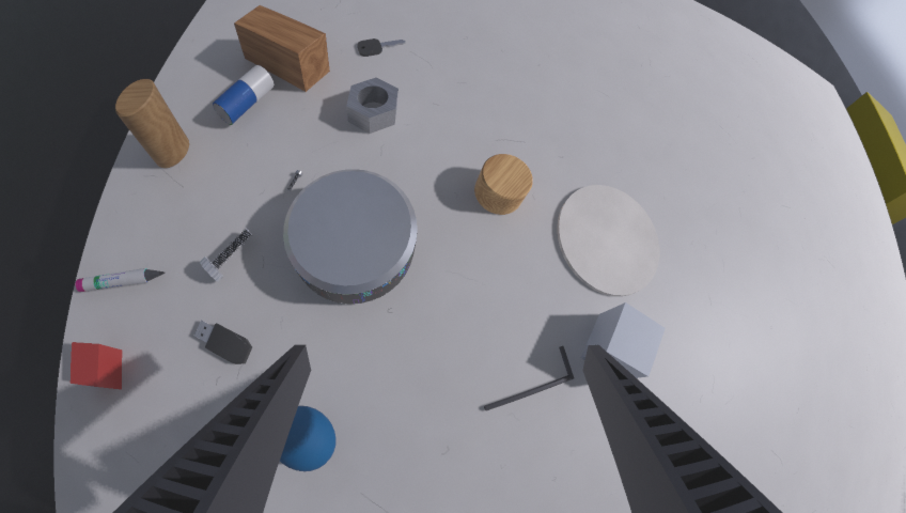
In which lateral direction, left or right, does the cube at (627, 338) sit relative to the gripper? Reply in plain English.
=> The side of the gripper that the cube at (627, 338) is on is the right.
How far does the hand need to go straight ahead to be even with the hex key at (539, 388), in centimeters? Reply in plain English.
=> Moving straight along its axis, the tool tip reaches the level of the hex key at (539, 388) after 8.1 cm.
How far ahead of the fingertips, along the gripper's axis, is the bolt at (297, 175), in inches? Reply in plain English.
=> Along where the gripper points, the separation between its tips and the bolt at (297, 175) is 6.4 in.
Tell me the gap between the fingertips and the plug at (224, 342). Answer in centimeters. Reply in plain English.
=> Right now, the plug at (224, 342) is 16.8 cm from the gripper tips.
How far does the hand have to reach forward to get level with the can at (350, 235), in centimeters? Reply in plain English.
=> The gripper's remaining advance to be level with the can at (350, 235) is 10.4 cm.
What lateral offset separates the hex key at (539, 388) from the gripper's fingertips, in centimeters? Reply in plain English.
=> The left/right displacement of the hex key at (539, 388) relative to the tool tip is 6.1 cm to the right.
